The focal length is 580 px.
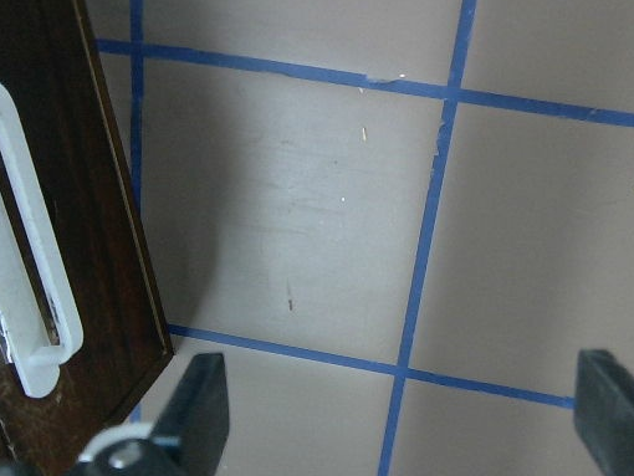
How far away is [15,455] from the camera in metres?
0.339

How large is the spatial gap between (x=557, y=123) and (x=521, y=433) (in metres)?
0.266

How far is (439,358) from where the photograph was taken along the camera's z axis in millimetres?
483

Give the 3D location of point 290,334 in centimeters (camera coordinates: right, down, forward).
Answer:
(-2.2, 8.3, 50.2)

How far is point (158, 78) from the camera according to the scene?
17.57 inches

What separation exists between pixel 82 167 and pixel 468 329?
317mm

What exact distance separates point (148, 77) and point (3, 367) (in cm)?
22.8

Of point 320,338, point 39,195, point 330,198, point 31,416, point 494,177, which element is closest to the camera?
point 39,195

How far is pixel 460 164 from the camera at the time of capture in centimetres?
42.4

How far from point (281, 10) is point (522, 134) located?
19.3cm

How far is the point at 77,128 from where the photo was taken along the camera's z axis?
1.374ft

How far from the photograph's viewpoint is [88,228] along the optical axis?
0.422 meters

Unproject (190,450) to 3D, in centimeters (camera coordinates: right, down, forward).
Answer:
(-2.5, 4.2, 11.7)

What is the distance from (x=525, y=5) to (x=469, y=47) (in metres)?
0.045

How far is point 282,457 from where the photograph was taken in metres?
0.550

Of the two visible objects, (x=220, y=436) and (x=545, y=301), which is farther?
(x=545, y=301)

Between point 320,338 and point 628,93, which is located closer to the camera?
point 628,93

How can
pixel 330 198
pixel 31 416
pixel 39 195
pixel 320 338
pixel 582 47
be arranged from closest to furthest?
pixel 39 195 < pixel 31 416 < pixel 582 47 < pixel 330 198 < pixel 320 338

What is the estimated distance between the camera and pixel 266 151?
17.71 inches

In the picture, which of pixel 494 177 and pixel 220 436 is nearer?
pixel 220 436

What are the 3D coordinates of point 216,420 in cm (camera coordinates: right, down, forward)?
(-2.3, 4.2, 13.7)

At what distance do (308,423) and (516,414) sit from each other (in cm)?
18.2

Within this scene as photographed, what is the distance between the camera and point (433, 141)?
0.422m
